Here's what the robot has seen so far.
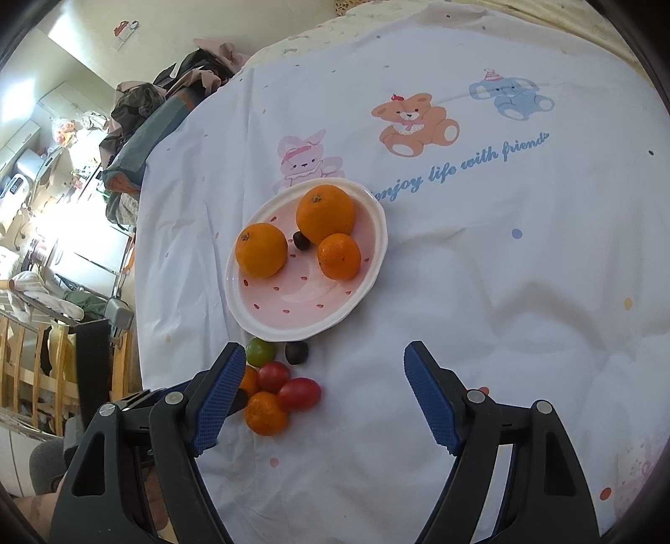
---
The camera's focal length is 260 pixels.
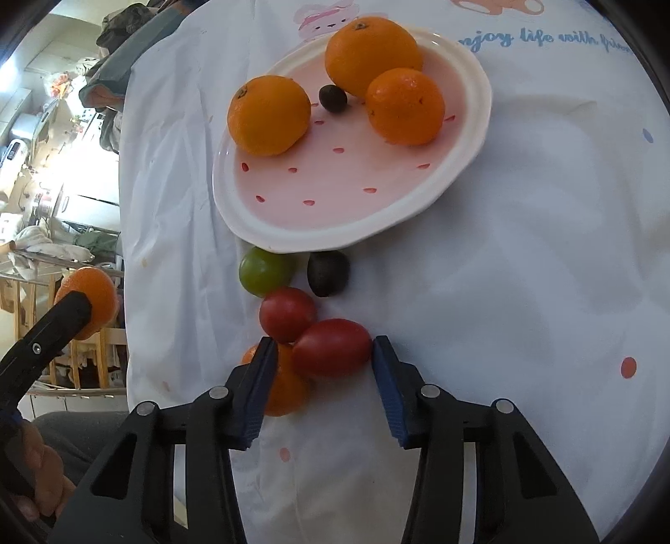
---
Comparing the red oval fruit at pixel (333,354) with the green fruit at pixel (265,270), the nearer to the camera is the red oval fruit.
